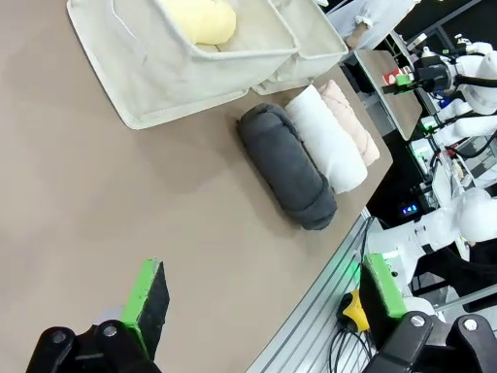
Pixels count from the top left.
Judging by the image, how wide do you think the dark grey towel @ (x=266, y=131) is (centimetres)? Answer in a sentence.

The width across the dark grey towel @ (x=266, y=131) works out to 7cm.

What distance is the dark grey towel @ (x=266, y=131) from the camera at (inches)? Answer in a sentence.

Relative to the camera, the dark grey towel @ (x=266, y=131) sits at a depth of 20in.

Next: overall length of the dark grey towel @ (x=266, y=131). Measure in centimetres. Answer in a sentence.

In the real world, the longest dimension of the dark grey towel @ (x=266, y=131) is about 21cm.

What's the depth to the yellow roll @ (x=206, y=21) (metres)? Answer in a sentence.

The range from the camera to the yellow roll @ (x=206, y=21) is 0.52m.

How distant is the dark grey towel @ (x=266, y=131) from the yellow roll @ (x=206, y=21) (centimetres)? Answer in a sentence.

The distance separating the yellow roll @ (x=206, y=21) and the dark grey towel @ (x=266, y=131) is roughly 20cm.

